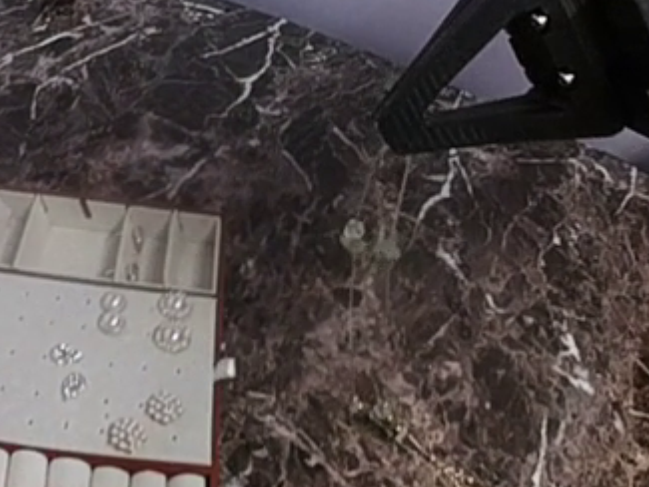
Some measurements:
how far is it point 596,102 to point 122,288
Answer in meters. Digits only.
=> 0.219
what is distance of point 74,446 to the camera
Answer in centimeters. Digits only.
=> 24.5
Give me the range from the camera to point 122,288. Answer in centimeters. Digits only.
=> 30.9
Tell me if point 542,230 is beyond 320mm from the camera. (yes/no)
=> Yes.
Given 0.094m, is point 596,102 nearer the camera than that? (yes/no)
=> No.
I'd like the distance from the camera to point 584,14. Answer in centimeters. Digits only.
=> 19.3
